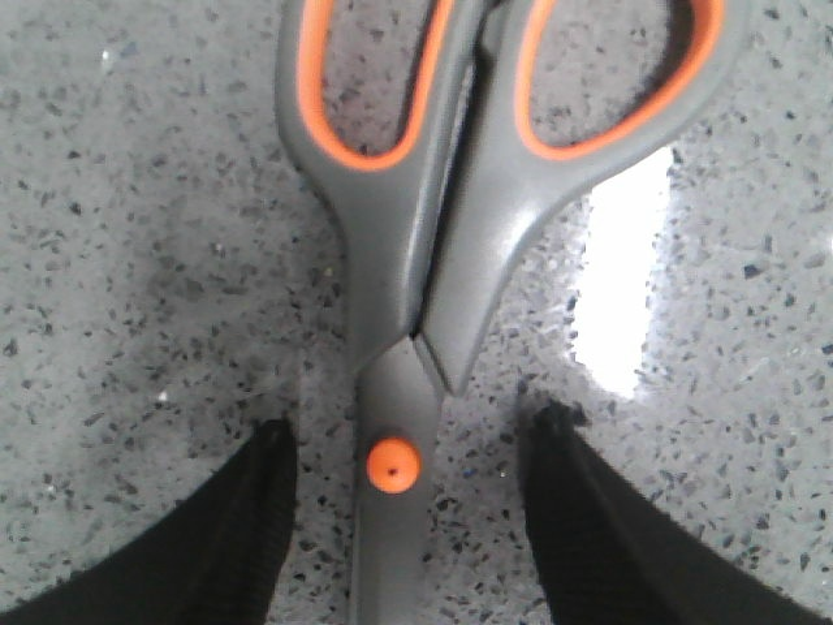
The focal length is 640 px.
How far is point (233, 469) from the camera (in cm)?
9.2
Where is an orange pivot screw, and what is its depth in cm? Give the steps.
Pixel: (395, 462)
Edges: (394, 438), (394, 494)
Span in the image = 494 − 438 = 56 px
True span ≈ 1.1 cm
Depth = focal length × true span / span in the image = 640 × 1.1 / 56 = 12.6 cm
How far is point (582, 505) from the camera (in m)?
0.089
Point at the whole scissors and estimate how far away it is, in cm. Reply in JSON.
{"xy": [423, 289], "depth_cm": 12.1}
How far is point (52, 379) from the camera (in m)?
0.132
